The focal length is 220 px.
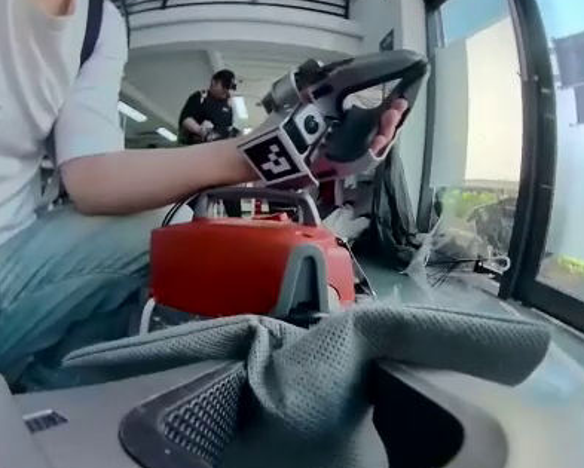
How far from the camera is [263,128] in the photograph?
19.5 cm

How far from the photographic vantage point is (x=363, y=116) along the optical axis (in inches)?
7.86

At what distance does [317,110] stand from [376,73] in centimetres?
6.4

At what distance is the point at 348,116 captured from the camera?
8.32 inches

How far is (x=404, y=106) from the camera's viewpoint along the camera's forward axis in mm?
168

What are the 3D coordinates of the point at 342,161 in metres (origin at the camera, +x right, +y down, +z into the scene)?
(0.045, -0.066, 0.194)

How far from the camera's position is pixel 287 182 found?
228 mm

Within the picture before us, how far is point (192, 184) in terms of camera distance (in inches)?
10.45

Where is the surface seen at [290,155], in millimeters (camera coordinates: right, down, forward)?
(-2, -71, 198)

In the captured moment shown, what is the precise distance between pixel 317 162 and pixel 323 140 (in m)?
0.024

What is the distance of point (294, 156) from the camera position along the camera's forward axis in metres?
0.198

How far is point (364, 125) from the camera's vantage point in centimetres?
19.4

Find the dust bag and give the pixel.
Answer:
(427, 336)
